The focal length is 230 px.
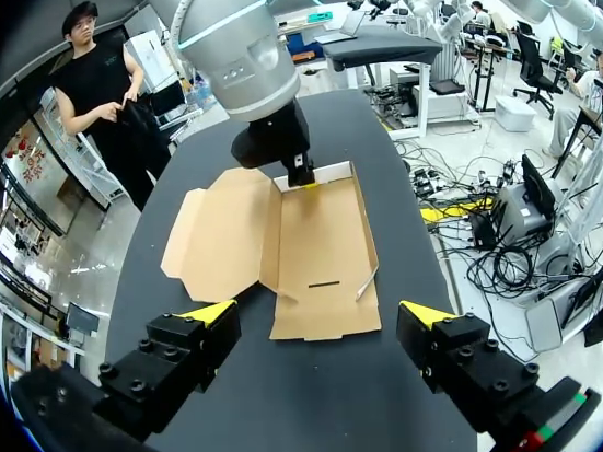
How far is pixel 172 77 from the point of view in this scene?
3.163 meters

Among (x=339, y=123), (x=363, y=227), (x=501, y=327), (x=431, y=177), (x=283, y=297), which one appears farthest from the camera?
(x=431, y=177)

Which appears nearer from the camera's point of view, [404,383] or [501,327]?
[404,383]

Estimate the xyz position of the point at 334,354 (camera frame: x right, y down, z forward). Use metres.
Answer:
(0.038, 0.158, 0.251)

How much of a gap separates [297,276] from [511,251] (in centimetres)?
107.5

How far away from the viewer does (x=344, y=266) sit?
0.314 meters

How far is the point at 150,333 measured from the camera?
6.7 cm

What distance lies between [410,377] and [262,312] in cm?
21.6

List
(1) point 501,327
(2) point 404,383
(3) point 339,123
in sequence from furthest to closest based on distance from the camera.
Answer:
(1) point 501,327
(3) point 339,123
(2) point 404,383

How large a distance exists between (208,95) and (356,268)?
12.589ft

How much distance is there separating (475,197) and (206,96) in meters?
3.768

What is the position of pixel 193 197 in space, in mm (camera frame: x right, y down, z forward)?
(-206, -53, 403)

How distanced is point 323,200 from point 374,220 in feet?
0.316

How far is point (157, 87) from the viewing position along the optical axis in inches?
111.67

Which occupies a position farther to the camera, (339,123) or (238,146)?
(339,123)

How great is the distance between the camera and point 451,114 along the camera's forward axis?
4.640 feet

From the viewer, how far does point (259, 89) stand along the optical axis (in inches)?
7.87

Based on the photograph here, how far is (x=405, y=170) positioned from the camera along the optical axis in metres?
0.385

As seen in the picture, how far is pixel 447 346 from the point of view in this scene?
6.0cm

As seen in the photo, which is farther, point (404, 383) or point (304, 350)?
point (304, 350)

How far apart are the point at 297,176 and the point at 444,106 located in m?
1.749

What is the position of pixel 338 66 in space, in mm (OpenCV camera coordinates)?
(192, -898, 1062)

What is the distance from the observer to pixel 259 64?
0.583 ft
